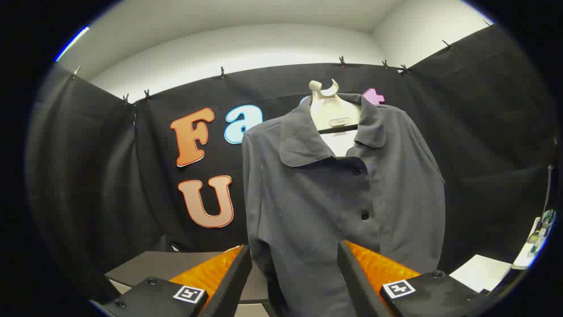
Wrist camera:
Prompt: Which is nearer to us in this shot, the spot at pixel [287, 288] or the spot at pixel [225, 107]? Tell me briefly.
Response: I'd say the spot at pixel [287, 288].

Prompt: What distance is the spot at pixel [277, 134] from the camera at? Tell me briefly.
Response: Estimated at 353 mm.

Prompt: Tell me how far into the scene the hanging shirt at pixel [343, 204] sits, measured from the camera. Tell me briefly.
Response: Looks like 304 mm.

